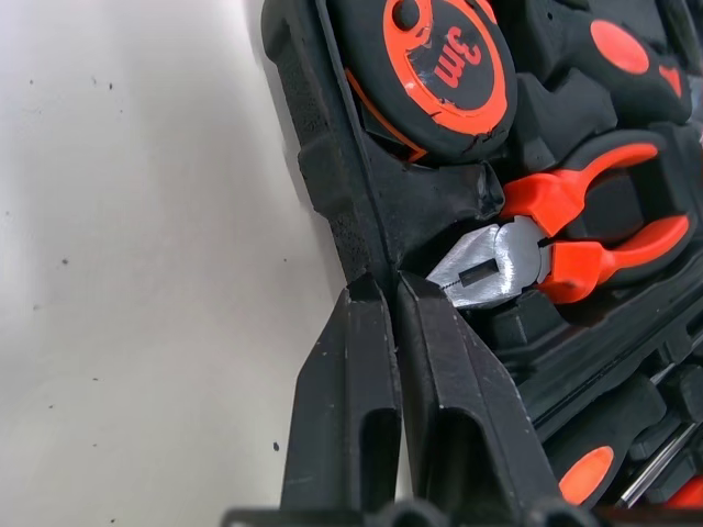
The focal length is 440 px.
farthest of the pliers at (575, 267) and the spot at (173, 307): The pliers at (575, 267)
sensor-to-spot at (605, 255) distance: 6 in
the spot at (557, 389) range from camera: 5 in
